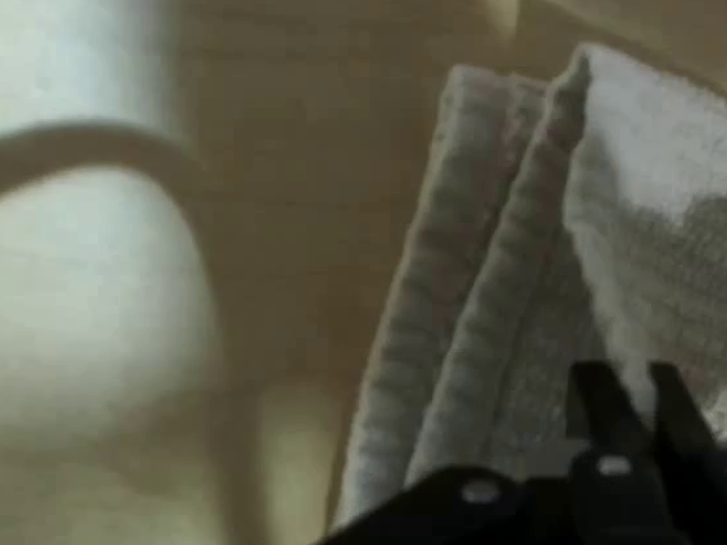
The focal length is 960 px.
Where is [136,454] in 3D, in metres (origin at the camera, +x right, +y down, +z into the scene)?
(-0.037, 0.030, 0.161)

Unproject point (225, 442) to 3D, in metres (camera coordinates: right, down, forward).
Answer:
(-0.023, 0.029, 0.165)

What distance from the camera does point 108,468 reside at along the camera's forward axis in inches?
6.28

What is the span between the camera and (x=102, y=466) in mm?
159

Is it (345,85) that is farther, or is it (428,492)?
(345,85)

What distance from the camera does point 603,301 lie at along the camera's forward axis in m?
0.177

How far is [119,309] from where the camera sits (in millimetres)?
166

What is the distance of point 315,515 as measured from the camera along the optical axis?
0.544ft

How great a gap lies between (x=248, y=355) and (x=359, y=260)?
0.027 m

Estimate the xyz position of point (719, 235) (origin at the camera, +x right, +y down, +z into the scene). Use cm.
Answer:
(7.2, -0.8, 18.8)

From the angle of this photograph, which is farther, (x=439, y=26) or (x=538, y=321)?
(x=439, y=26)

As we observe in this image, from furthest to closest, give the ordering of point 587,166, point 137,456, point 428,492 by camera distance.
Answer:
point 587,166, point 137,456, point 428,492

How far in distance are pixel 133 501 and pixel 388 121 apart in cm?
8.4

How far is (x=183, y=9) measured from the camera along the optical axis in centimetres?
18.1

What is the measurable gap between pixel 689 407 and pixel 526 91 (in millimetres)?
72

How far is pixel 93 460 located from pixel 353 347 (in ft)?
0.157

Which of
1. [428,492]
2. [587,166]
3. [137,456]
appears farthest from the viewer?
[587,166]

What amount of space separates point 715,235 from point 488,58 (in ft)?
0.192

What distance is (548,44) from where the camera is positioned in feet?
0.664

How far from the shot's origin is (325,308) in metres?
0.175

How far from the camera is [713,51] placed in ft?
0.701

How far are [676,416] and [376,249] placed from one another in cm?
6.5

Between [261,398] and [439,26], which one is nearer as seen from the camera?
[261,398]
